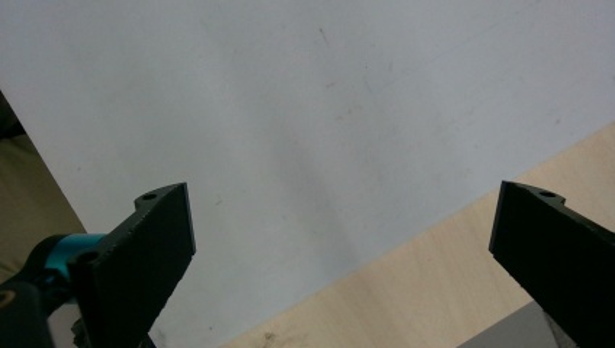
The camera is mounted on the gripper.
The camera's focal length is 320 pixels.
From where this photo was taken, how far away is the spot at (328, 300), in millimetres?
About 275 mm.
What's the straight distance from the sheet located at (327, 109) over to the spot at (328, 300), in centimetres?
Roughly 16.5 cm.
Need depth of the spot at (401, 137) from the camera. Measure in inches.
Roughly 10.3 in.
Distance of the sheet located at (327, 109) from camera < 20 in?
Yes
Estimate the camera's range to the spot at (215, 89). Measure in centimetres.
Close to 24.9 cm.
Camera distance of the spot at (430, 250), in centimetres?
It's about 28.3 cm away.
